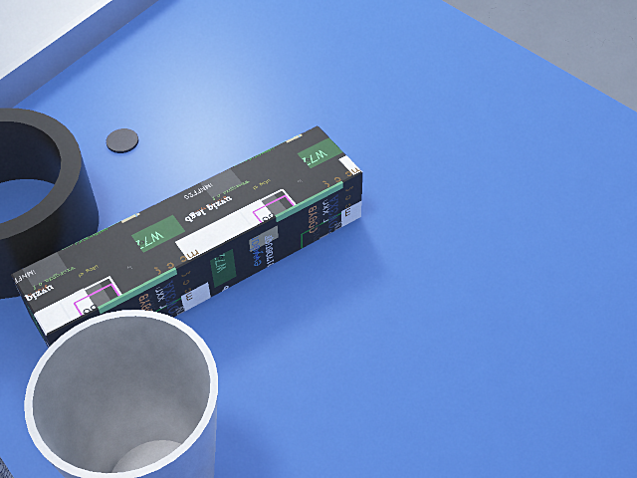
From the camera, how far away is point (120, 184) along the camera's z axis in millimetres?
541

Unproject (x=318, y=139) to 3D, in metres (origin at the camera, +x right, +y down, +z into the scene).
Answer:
(0.000, -0.055, 0.508)

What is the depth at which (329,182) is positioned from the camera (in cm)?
48.8

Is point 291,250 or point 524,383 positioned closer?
point 524,383

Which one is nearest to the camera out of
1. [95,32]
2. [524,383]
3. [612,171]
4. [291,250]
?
[524,383]

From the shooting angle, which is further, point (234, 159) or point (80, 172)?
point (234, 159)

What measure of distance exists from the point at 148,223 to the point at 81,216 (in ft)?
0.147

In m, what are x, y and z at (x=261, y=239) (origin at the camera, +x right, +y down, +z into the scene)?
(-0.030, 0.000, 0.480)

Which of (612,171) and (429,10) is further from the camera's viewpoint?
(429,10)

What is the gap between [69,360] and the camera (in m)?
0.371

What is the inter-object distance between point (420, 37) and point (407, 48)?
1.5 centimetres

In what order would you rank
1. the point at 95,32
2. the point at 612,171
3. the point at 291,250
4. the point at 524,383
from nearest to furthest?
the point at 524,383 < the point at 291,250 < the point at 612,171 < the point at 95,32

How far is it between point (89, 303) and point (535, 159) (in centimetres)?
27.7

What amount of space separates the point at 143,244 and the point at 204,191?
0.045m

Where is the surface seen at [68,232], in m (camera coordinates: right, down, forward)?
(-0.133, -0.003, 0.484)

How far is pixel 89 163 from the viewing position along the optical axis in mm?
552

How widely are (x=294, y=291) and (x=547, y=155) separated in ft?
0.595

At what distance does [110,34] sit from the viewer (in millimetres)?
625

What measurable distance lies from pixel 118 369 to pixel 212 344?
0.281 ft

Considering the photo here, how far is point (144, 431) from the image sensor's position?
1.404ft

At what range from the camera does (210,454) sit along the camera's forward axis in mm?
372

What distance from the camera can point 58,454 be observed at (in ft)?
1.166

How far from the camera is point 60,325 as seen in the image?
0.434 meters
